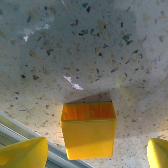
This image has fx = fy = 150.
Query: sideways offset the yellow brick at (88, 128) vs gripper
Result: 0.2 inches to the left
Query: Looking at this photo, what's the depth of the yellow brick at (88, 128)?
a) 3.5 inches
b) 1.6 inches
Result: a)
